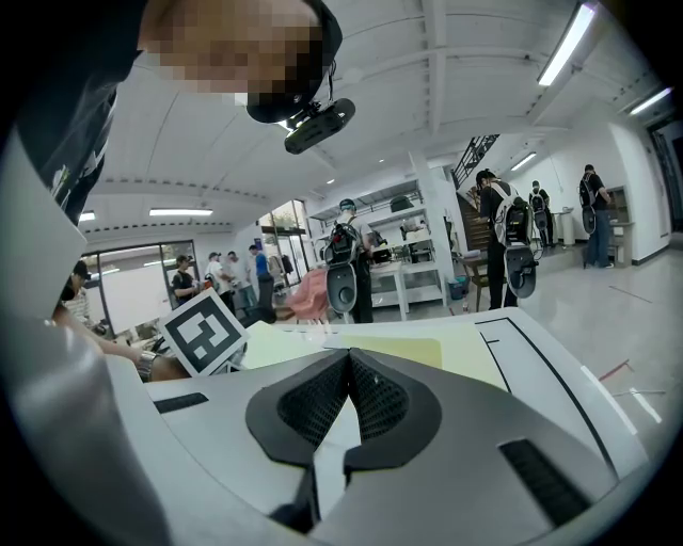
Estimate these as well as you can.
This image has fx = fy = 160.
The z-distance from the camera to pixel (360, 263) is 5.2 ft.
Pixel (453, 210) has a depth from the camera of 12.6 ft.
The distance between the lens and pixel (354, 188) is 21.6 ft.
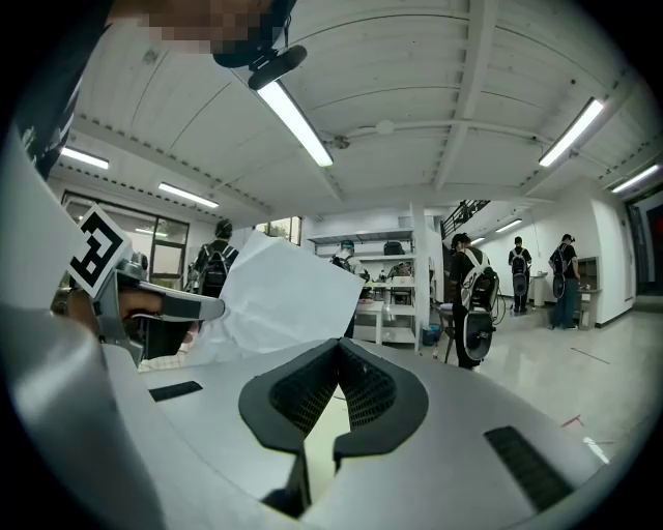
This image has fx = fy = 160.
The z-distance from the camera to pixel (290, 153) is 6.3 ft.
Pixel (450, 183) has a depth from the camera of 8.1 ft.
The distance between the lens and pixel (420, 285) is 7.8 ft.
